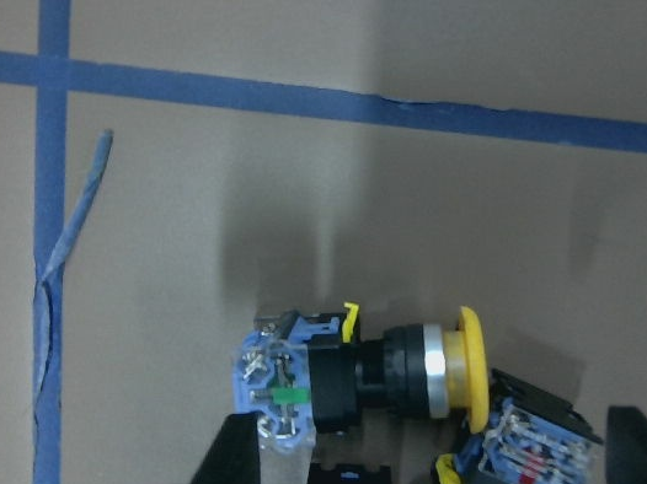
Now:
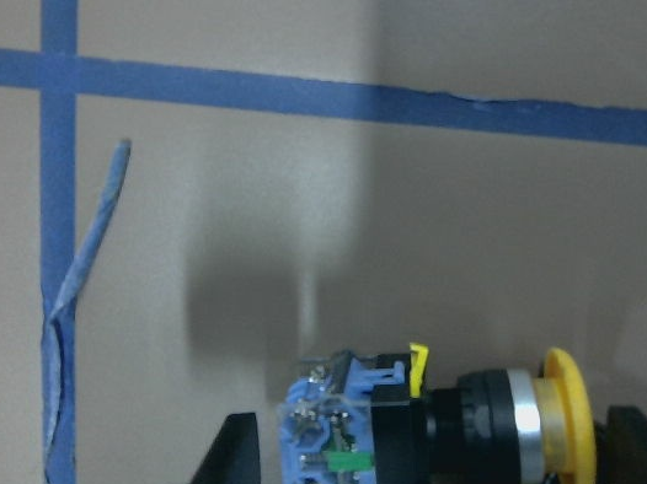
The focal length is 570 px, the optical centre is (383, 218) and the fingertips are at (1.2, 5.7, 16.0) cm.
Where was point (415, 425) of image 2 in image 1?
[343, 365]
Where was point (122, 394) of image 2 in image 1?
[102, 347]
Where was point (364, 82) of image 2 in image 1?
[310, 85]
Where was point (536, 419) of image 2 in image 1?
[442, 362]
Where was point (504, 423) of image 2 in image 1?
[416, 365]
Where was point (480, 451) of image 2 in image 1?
[396, 388]
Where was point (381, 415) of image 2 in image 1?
[316, 357]
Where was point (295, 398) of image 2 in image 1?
[248, 345]
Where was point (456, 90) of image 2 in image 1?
[385, 93]
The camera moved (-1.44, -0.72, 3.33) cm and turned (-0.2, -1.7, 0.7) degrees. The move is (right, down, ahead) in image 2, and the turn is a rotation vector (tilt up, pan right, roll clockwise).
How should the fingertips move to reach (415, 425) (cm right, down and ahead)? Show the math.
Match in image 1: (343, 365)
Lens distortion: small
With the camera's turn undone = (343, 365) rotated by (0.2, 1.7, -0.7) degrees = (362, 363)
Parallax in y = 363 - 425 = -62 px
Pixels from centre = 363 - 218 = 145 px
Depth = (focal length * move down - pixels from centre * move ahead) / parallax = (570 * (-0.72) - 145 * 3.33) / (-62) = (-410.4 - 482.85) / (-62) = -893.25 / (-62) = 14.4 cm
Right of the camera = (x - centre x) * depth / focal length = (415 - 383) * 14.4 / 570 = 0.8 cm
Down from the camera = (y - centre y) * depth / focal length = (425 - 218) * 14.4 / 570 = 5.2 cm
Offset = (right, down, depth) - fingertips = (0.8, 5.2, 14.4) - (1.2, 5.7, 16.0) = (-0.4, -0.5, -1.6) cm
Between the fingers? yes
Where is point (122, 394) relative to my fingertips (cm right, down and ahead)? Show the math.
Match in image 1: (102, 347)
Lens distortion: small
With the camera's turn undone = (102, 347) rotated by (0.2, 1.7, -0.7) degrees = (124, 346)
Parallax in y = 346 - 394 = -48 px
Pixels from centre = 346 - 218 = 128 px
Depth = (focal length * move down - pixels from centre * move ahead) / parallax = (570 * (-0.72) - 128 * 3.33) / (-48) = (-410.4 - 426.24) / (-48) = -836.64 / (-48) = 17.4 cm
Right of the camera = (x - centre x) * depth / focal length = (122 - 383) * 17.4 / 570 = -8.0 cm
Down from the camera = (y - centre y) * depth / focal length = (394 - 218) * 17.4 / 570 = 5.4 cm
Offset = (right, down, depth) - fingertips = (-8.0, 5.4, 17.4) - (1.2, 5.7, 16.0) = (-9.2, -0.3, 1.4) cm
Between the fingers? no
